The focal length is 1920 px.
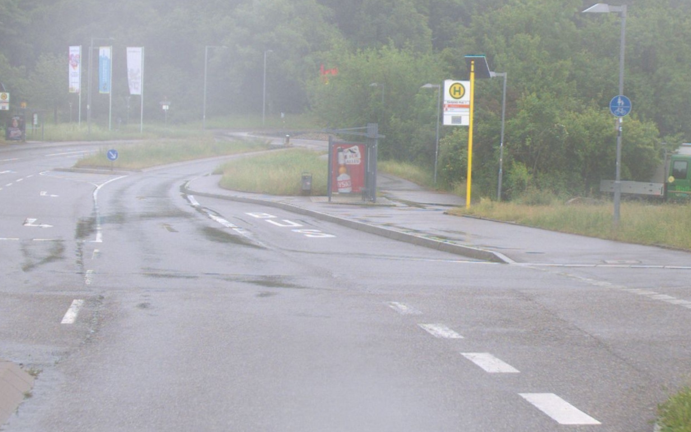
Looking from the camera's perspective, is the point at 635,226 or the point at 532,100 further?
the point at 532,100

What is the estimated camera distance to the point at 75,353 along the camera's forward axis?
51.6 feet

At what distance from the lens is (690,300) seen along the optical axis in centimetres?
2197

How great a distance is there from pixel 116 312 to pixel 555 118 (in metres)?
48.3

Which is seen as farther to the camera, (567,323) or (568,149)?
(568,149)

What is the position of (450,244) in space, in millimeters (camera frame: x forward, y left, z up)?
(36015, -1971, -525)

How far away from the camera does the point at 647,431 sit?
11238 millimetres

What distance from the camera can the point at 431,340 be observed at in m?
17.5

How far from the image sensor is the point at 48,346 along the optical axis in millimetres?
16572

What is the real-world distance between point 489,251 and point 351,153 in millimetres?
36326

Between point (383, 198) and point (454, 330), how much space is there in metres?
46.3

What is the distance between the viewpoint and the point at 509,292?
76.3 ft

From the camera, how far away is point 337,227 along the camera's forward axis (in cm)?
4441

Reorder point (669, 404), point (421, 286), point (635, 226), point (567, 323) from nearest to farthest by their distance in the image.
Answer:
1. point (669, 404)
2. point (567, 323)
3. point (421, 286)
4. point (635, 226)

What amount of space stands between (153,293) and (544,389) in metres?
10.1

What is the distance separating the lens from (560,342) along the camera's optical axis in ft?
56.1

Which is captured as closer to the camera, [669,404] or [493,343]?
[669,404]

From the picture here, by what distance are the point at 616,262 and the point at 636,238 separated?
6471 millimetres

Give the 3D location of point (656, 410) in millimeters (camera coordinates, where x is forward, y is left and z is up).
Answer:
(12165, -1977, -1231)

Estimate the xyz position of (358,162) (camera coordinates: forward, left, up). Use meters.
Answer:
(68.97, -0.49, 1.92)

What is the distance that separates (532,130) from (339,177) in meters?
9.70

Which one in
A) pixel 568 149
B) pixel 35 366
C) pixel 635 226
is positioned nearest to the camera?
pixel 35 366

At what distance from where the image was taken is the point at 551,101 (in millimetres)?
67049
